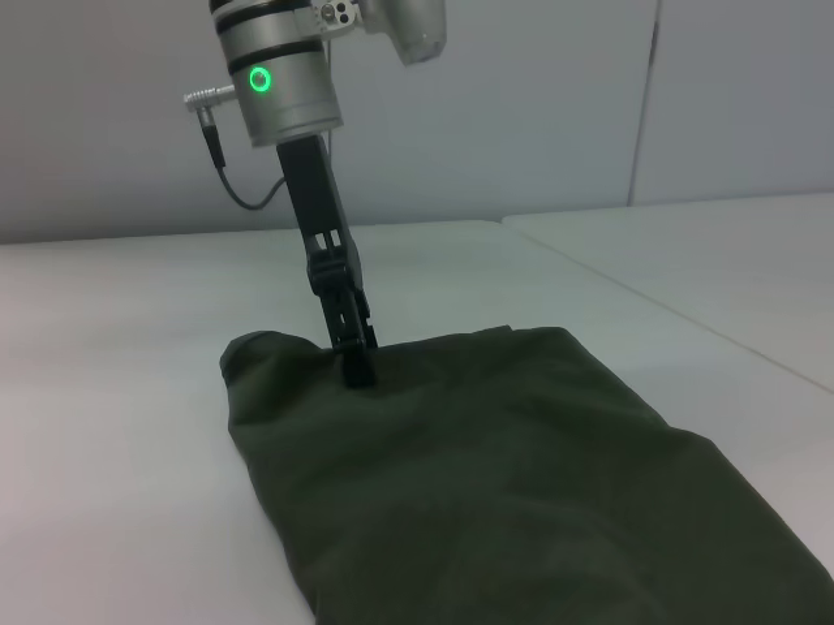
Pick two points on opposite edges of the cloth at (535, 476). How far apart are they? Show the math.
Physical size ≈ 24.6 cm
Endpoints: (252, 476), (742, 476)
Size in the image = 742 − 252 = 490 px
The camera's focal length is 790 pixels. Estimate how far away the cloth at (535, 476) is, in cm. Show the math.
Distance from the camera = focal length × physical size / size in the image = 790 × 24.6 / 490 = 39.7 cm
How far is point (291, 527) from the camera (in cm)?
36.4
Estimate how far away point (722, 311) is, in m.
0.67
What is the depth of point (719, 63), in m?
0.97
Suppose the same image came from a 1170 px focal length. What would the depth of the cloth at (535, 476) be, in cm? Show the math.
Distance from the camera = focal length × physical size / size in the image = 1170 × 24.6 / 490 = 58.7 cm
